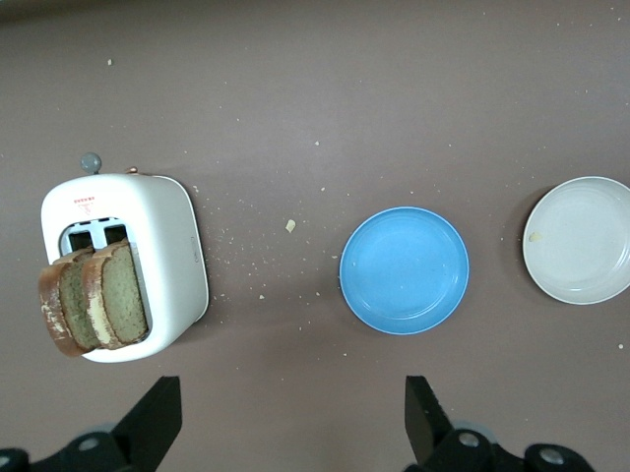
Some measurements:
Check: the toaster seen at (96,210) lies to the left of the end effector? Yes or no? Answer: yes
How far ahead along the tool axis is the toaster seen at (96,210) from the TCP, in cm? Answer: 27.0 cm forward.
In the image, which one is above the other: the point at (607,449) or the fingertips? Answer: The fingertips appear above the point at (607,449) in the image.
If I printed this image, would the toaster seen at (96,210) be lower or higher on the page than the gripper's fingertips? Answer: The toaster seen at (96,210) is higher in the image.
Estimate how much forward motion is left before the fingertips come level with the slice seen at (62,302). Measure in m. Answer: 0.204 m ahead.
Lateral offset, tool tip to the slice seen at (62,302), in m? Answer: Maybe 0.240 m left.
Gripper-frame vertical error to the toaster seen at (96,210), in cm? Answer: It's 7.2 cm up in the gripper's frame.
